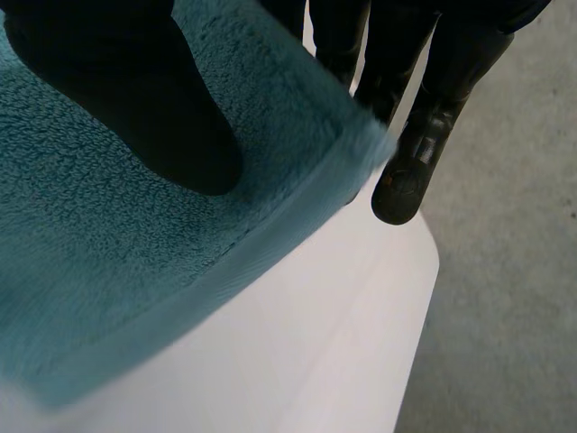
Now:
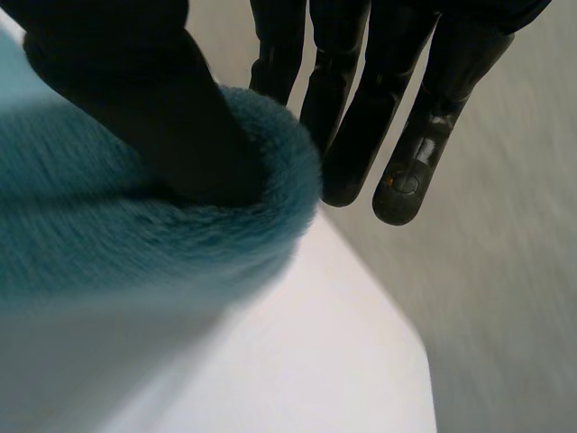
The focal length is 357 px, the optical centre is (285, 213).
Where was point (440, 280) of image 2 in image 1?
[471, 203]
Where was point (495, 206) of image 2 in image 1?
[558, 131]
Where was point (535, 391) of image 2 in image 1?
[538, 330]
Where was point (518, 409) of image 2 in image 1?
[515, 342]
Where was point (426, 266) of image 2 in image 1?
[461, 186]
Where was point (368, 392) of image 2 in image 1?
[357, 274]
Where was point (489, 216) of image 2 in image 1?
[547, 142]
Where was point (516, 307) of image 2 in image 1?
[545, 245]
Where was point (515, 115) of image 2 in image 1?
out of view
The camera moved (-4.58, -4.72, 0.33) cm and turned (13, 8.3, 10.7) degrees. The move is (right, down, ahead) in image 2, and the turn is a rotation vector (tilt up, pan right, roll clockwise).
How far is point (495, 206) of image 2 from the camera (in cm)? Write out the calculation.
In image 1: (558, 131)
Lens distortion: small
Corrected for the turn = (558, 131) rotated by (-13, -8.3, -10.7) degrees = (466, 178)
Parallax in x = 466 - 495 = -29 px
Pixels from centre = 466 - 285 = 181 px
Depth = (focal length × move right - pixels from centre × move ahead) / parallax = (357 × (-4.58) - 181 × 0.33) / (-29) = (-1635.06 - 59.73) / (-29) = -1694.79 / (-29) = 58.4 cm
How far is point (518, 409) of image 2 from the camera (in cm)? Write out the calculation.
In image 1: (515, 342)
Lens distortion: small
Corrected for the turn = (515, 342) rotated by (-13, -8.3, -10.7) degrees = (492, 383)
Parallax in x = 492 - 518 = -26 px
Pixels from centre = 492 - 285 = 207 px
Depth = (focal length × move right - pixels from centre × move ahead) / parallax = (357 × (-4.58) - 207 × 0.33) / (-26) = (-1635.06 - 68.31) / (-26) = -1703.37 / (-26) = 65.5 cm
